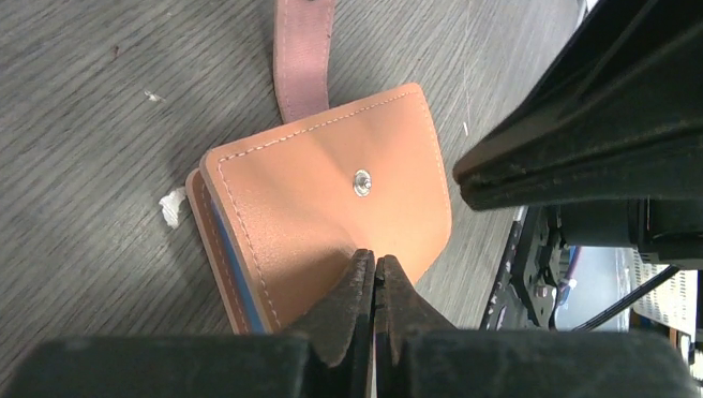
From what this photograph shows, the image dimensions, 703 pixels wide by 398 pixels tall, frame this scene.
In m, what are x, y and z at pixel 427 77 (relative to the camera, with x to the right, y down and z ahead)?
(0.037, -0.060, 0.227)

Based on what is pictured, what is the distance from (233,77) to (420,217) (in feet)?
0.28

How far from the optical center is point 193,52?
0.13 metres

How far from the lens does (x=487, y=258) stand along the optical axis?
11.24 inches

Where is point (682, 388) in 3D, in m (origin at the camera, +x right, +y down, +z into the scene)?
(0.023, 0.013, 0.030)

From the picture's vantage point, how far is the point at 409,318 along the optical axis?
0.288 ft

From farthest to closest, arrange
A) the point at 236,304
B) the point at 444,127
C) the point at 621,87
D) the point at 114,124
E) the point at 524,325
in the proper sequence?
the point at 524,325 → the point at 444,127 → the point at 236,304 → the point at 114,124 → the point at 621,87

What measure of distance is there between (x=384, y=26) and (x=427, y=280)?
4.66 inches

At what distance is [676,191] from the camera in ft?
0.30

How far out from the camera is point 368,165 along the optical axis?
0.15m

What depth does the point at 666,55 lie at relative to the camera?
0.08m

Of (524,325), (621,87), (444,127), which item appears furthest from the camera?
(524,325)

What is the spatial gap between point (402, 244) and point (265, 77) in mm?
74

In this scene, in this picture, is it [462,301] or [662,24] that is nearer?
[662,24]

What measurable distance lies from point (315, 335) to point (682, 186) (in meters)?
0.08

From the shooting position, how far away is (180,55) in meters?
0.12

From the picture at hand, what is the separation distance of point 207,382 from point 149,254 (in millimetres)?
91

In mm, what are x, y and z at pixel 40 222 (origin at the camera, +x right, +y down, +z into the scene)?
(-63, 5, 97)

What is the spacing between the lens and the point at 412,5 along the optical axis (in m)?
0.22

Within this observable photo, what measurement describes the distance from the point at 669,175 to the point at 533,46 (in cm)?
31.6

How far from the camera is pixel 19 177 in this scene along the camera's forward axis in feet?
0.31

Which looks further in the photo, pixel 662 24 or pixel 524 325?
pixel 524 325

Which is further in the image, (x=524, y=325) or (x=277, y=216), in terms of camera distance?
(x=524, y=325)
